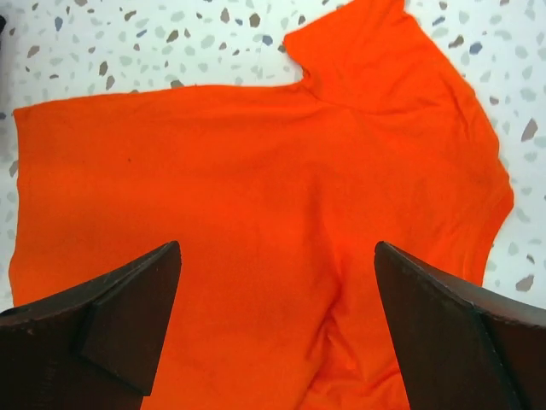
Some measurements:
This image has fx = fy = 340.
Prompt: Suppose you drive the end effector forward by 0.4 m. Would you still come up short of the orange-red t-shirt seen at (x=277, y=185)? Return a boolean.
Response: false

